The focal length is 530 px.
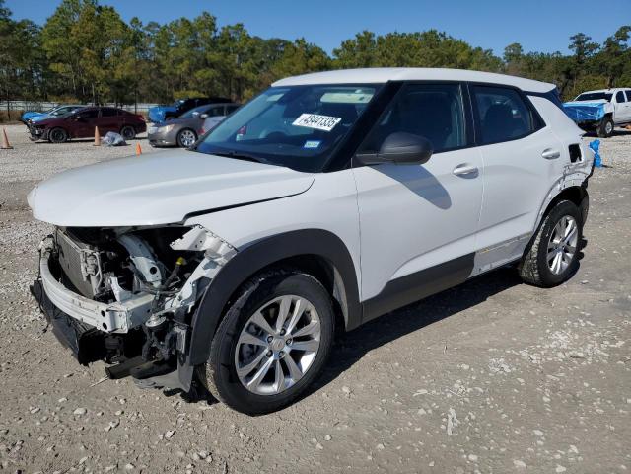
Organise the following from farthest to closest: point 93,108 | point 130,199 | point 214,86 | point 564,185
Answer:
point 214,86
point 93,108
point 564,185
point 130,199

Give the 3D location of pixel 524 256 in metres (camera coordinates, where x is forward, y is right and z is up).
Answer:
(4.50, 1.79, -0.16)

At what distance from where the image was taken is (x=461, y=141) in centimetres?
364

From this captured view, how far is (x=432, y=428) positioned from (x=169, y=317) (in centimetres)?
153

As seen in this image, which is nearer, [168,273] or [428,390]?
[168,273]

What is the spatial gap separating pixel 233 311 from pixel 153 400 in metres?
0.95

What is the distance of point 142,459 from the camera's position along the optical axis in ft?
8.55

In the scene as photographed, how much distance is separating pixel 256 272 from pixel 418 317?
1.95 m

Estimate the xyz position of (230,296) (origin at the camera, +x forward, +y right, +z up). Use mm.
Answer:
(2568, -417, -291)

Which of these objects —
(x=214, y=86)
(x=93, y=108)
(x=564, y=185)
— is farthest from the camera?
(x=214, y=86)

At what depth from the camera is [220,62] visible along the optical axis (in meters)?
50.3

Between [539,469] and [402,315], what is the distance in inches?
71.3

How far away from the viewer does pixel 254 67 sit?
176ft

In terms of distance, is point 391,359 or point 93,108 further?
point 93,108

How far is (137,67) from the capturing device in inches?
1807

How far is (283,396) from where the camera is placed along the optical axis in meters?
2.95

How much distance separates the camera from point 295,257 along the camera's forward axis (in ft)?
9.44

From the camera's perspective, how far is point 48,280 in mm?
3004

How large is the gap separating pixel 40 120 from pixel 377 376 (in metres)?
19.8

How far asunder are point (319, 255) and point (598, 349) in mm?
2248

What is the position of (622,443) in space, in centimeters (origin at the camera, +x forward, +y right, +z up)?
(271, 159, -107)

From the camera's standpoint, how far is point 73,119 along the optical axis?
20.0m

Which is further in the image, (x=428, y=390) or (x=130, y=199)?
(x=428, y=390)
